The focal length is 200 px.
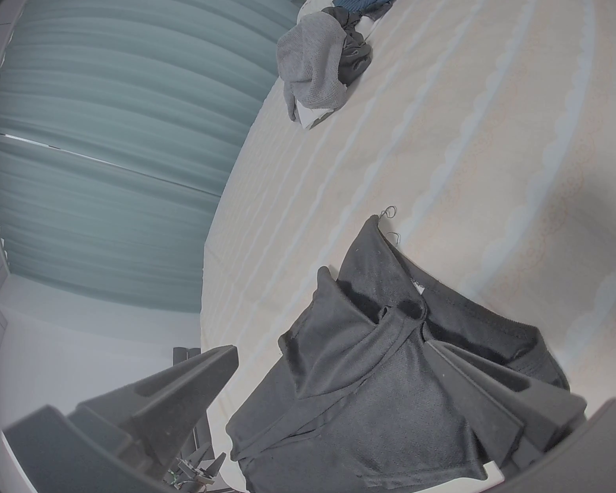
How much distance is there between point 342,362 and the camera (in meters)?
0.177

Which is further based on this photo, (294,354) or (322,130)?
(322,130)

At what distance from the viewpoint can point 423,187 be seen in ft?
0.533

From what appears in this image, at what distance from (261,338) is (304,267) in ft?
0.593

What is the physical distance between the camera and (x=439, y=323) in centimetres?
12.2

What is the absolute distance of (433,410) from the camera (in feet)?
0.336

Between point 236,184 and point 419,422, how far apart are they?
3.316ft

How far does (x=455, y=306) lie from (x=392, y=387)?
0.262ft

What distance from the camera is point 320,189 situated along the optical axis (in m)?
0.299

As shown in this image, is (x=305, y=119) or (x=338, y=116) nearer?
(x=338, y=116)

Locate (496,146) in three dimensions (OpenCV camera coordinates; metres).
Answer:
(0.144, -0.079, 0.109)

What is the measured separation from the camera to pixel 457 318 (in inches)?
4.39

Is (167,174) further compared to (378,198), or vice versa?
(167,174)

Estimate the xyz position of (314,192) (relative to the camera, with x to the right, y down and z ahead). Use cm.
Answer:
(0.9, -8.4, 31.2)

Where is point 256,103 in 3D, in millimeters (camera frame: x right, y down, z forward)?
(-373, -982, 1221)

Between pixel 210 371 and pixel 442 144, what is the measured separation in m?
0.229

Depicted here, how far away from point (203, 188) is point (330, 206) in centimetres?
153.4

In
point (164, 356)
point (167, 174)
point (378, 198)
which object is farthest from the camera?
point (164, 356)

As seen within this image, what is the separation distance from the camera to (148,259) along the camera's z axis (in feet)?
5.514

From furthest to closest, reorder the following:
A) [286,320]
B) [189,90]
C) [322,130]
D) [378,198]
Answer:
1. [189,90]
2. [322,130]
3. [286,320]
4. [378,198]

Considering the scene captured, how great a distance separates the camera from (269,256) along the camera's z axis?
0.397 meters

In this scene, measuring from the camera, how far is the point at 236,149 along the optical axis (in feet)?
4.536

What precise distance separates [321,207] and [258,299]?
231mm
